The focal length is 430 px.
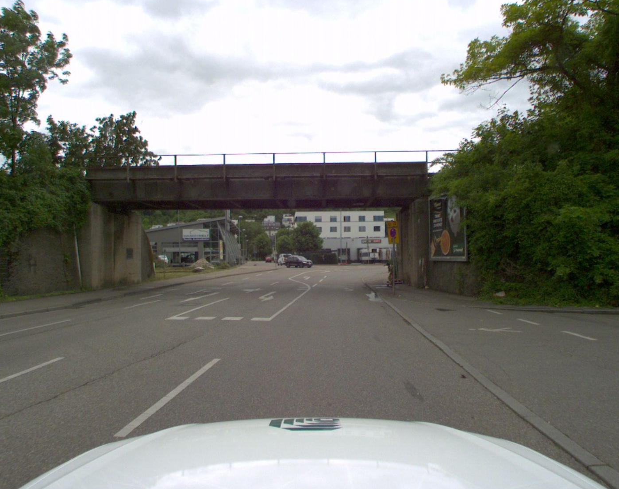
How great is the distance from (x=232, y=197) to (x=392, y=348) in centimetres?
1589

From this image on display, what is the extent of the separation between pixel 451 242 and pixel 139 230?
1882 cm

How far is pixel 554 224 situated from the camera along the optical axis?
13.0m

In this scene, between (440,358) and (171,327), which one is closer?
(440,358)

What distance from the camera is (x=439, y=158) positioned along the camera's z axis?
738 inches

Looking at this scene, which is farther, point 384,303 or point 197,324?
point 384,303

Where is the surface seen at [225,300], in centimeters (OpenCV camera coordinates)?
(-320, 210, 1607)

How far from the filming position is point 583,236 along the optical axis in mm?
12445

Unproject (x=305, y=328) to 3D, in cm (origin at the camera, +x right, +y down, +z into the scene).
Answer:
(-10, 187, 953)

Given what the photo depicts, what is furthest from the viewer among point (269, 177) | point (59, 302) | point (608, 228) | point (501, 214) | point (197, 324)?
point (269, 177)

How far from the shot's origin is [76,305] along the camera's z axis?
1651 centimetres

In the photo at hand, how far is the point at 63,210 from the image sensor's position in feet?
66.2

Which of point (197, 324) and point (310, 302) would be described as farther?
point (310, 302)

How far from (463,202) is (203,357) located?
37.3 feet

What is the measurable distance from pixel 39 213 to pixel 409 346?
55.7ft

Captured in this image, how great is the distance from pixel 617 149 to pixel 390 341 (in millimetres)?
12101

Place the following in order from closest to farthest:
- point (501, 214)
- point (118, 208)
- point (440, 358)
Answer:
1. point (440, 358)
2. point (501, 214)
3. point (118, 208)

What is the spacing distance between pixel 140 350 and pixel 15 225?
44.2 ft

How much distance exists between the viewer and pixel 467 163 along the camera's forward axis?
1632 centimetres

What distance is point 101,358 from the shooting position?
676 cm

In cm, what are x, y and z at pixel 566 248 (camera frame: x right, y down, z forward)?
(761, 14, 1296)

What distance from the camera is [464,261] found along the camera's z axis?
631 inches

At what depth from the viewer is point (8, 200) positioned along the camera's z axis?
1797cm
